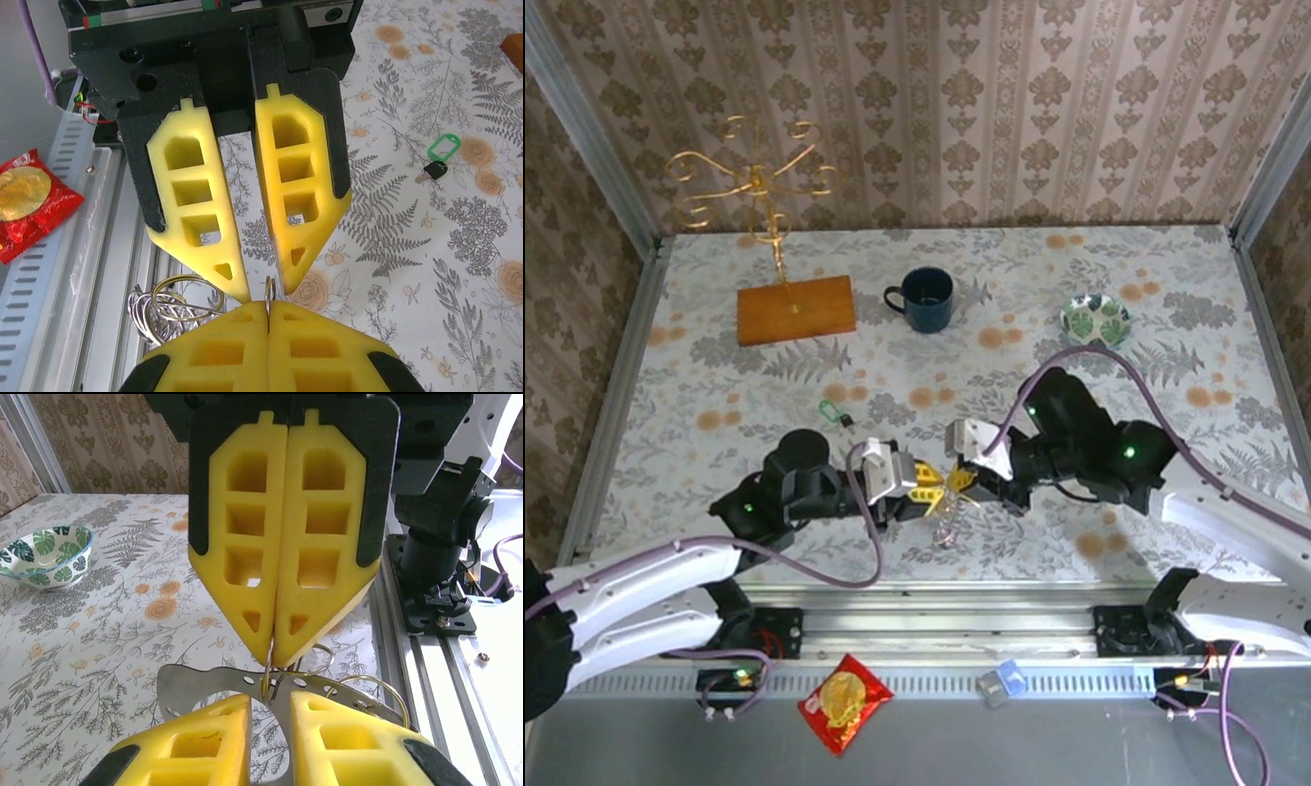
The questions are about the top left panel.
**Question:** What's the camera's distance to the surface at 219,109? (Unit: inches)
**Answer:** Roughly 5.2 inches

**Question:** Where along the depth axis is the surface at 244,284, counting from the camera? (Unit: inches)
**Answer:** Roughly 3.9 inches

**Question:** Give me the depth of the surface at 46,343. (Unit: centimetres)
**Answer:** Roughly 26.0 centimetres

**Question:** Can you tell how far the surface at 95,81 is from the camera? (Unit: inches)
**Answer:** Roughly 4.0 inches

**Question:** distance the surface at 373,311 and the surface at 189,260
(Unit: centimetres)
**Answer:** Roughly 22.6 centimetres

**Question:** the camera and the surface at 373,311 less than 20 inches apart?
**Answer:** Yes

